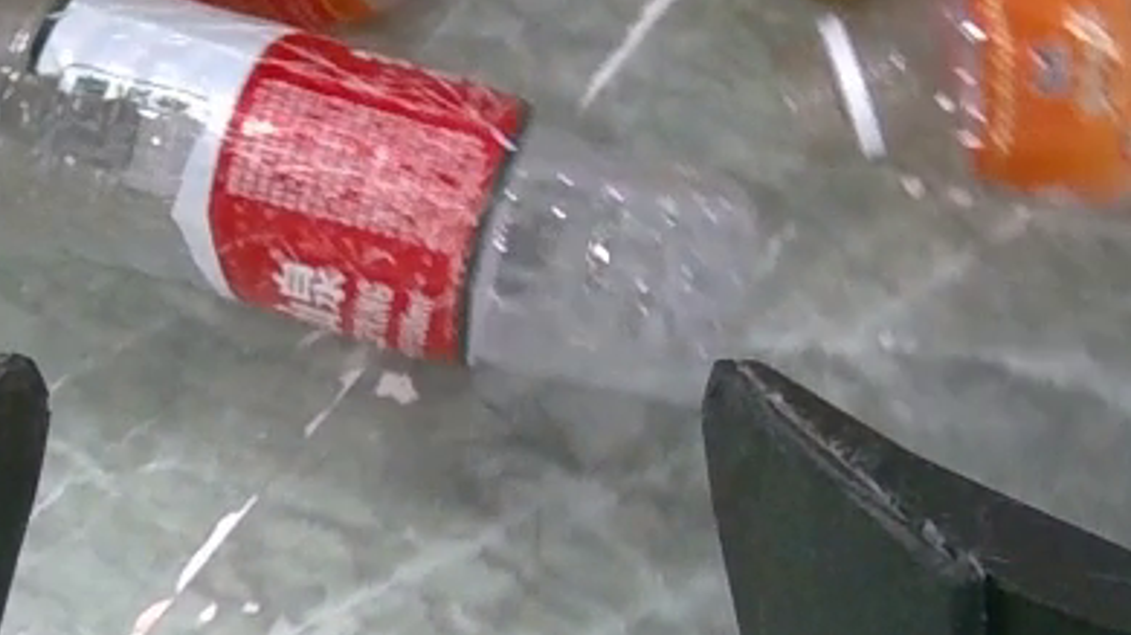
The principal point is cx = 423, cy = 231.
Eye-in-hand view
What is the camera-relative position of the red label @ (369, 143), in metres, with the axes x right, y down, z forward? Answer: (-0.009, -0.015, 0.209)
